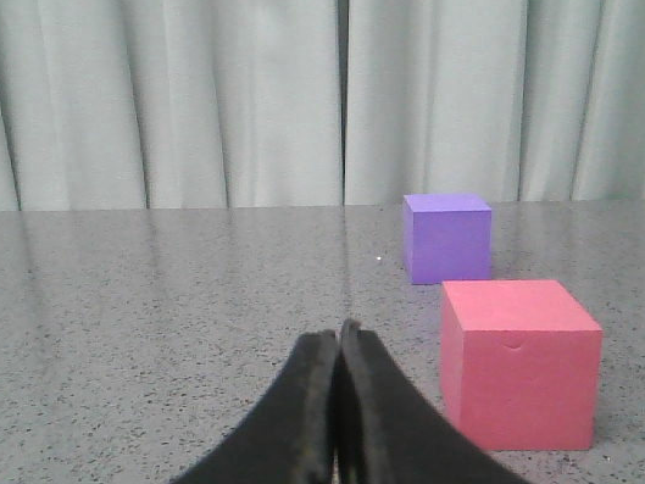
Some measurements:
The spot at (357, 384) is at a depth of 9.6 centimeters.
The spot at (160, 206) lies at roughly 74.3 centimeters from the camera.
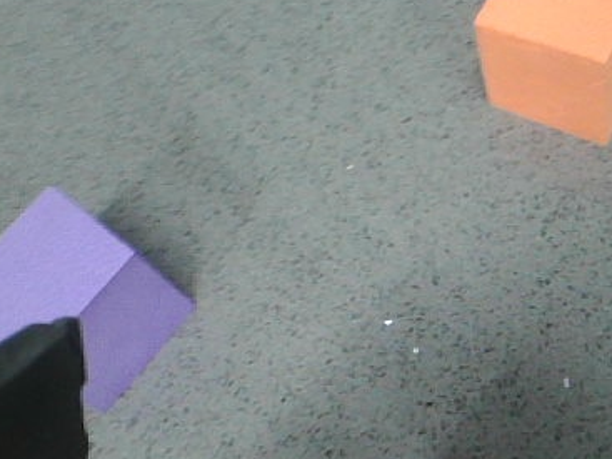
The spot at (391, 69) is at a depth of 41.4 centimeters.
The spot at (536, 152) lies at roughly 36.7 centimeters from the camera.
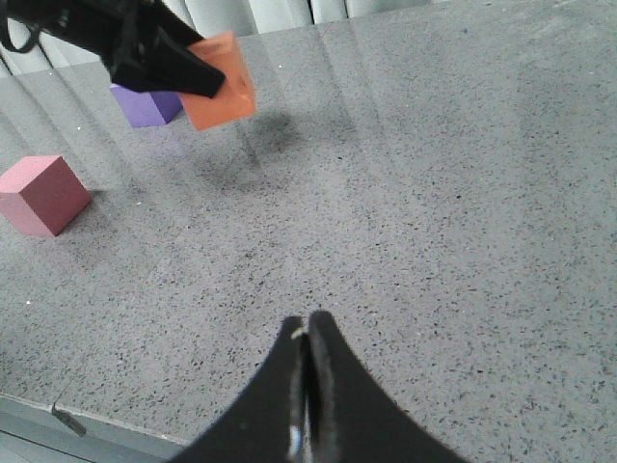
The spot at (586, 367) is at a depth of 23.9 centimeters.
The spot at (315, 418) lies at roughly 9.4 centimeters from the camera.
